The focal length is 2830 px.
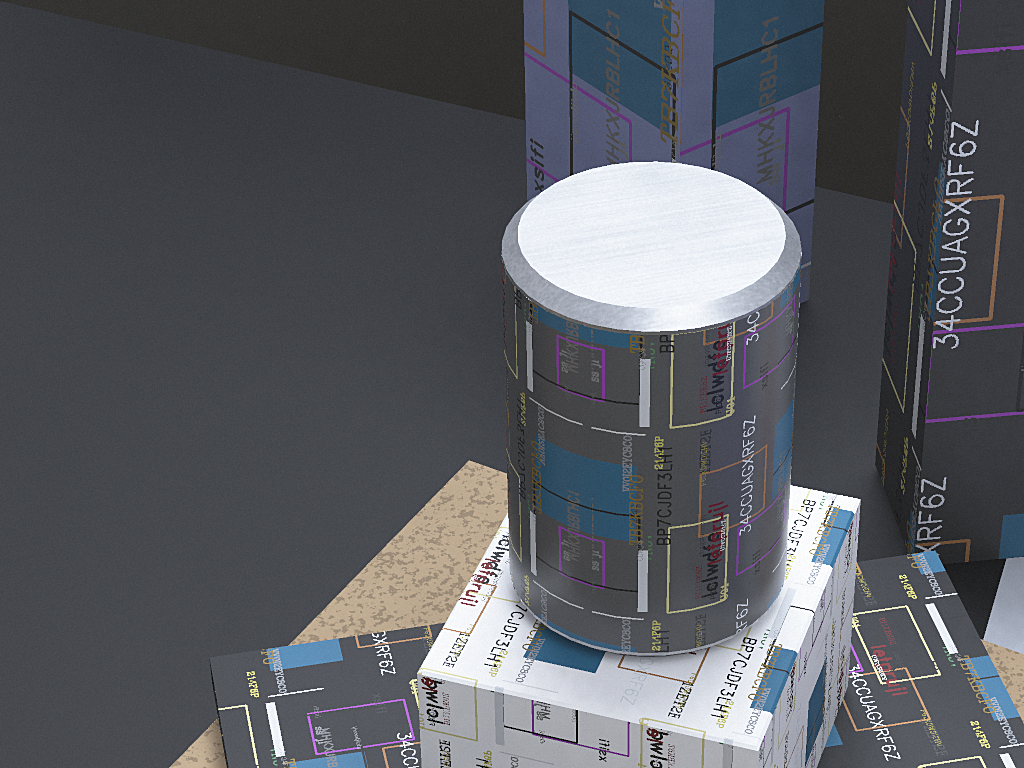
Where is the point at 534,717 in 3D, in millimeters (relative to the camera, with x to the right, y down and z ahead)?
(6, 86, 726)

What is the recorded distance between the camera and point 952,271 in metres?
0.913

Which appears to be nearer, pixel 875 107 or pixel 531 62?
pixel 531 62

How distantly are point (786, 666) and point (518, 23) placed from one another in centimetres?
85.6

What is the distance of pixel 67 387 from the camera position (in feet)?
3.559

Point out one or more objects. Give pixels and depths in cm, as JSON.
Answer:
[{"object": "can", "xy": [649, 405], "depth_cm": 68.1}]

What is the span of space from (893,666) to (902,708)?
0.018 m

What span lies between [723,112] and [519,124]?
0.212 m

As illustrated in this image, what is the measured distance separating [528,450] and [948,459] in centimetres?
28.7

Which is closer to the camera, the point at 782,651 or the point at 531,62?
the point at 782,651

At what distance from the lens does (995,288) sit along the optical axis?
920mm

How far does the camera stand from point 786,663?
28.79 inches

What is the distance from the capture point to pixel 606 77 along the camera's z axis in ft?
3.465

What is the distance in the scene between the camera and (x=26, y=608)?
98.0 centimetres

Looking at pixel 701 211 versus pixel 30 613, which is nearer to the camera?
pixel 701 211

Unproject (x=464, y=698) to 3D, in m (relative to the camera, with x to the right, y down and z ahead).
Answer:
(-0.012, 0.081, 0.731)

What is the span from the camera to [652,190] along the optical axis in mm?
711

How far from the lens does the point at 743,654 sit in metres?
0.734
